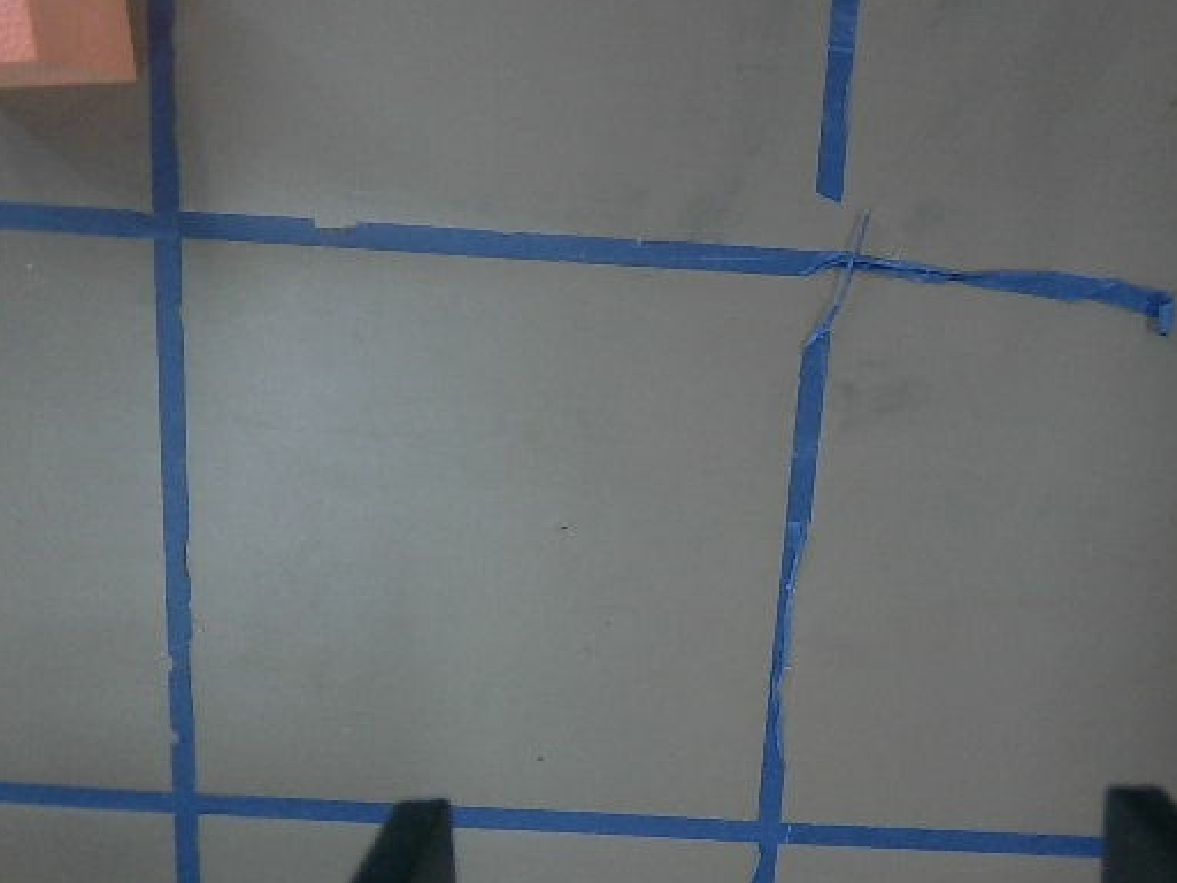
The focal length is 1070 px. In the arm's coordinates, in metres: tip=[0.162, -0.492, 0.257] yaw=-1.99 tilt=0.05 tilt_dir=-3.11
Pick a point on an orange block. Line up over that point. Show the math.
Orange block: at (40, 17)
Spot straight below the gripper: (712, 481)
Offset right in the image ≈ -0.204 m
Offset up in the image ≈ 0.164 m
Image right, in the arm's axes = (cos(yaw), sin(yaw)) = (cos(-1.99), sin(-1.99)) = (-0.407, -0.913)
Image up, in the arm's axes = (-sin(yaw), cos(yaw)) = (0.913, -0.407)
Move = offset right × image right + offset up × image up = -0.204 × (-0.407, -0.913) + 0.164 × (0.913, -0.407) = (0.233, 0.120) m
New position = tip + move = (0.162, -0.492) + (0.233, 0.120) = (0.395, -0.372) m
Length of the move = √(0.233² + 0.120²) = 0.262 m
Lined up already (within 0.02 m)? 0.262 ≥ 0.02, so no
